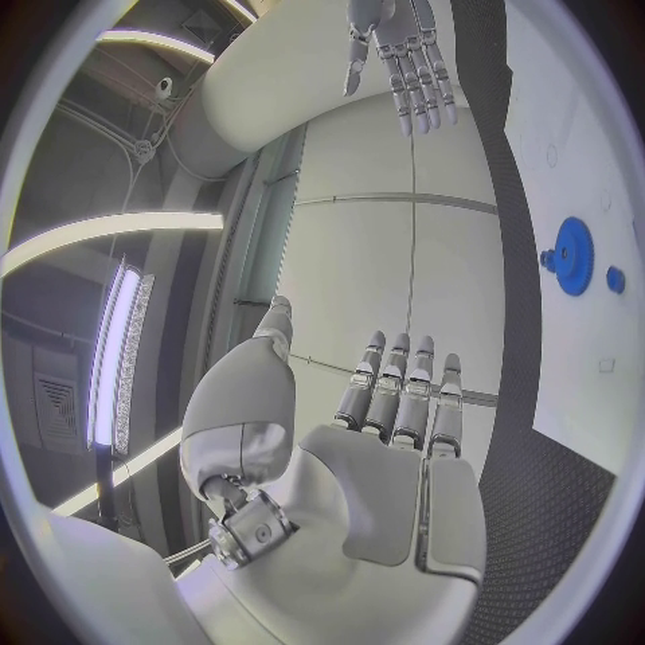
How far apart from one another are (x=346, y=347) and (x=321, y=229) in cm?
62.9

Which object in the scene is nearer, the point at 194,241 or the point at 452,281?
the point at 452,281

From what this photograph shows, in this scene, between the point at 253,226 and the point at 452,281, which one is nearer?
the point at 452,281

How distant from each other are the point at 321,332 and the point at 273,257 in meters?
0.725

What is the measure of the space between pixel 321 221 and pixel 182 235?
1354 millimetres

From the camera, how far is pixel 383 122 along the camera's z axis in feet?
3.199

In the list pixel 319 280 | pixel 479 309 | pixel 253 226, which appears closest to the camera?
pixel 479 309

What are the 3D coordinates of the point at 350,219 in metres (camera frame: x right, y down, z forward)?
(0.148, -0.518, 1.056)

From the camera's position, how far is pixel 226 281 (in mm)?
1404

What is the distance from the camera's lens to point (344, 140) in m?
1.106

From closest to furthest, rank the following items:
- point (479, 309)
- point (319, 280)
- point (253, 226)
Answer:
point (479, 309) < point (319, 280) < point (253, 226)

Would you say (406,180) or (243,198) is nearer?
(406,180)

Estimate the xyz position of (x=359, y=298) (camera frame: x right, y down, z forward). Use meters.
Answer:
(0.184, -0.114, 0.997)

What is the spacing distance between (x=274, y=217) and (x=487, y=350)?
5.582 feet

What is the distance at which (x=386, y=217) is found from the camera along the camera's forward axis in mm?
958

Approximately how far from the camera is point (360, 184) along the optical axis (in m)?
1.038

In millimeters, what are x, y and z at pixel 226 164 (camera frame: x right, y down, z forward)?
(-936, -1205, 1325)

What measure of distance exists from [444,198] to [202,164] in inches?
77.33

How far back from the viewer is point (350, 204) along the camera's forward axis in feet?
3.481

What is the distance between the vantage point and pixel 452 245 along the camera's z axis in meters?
0.804

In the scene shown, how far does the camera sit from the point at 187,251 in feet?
4.538

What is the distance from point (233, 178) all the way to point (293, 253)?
1.006m

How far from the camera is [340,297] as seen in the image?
3.434 ft
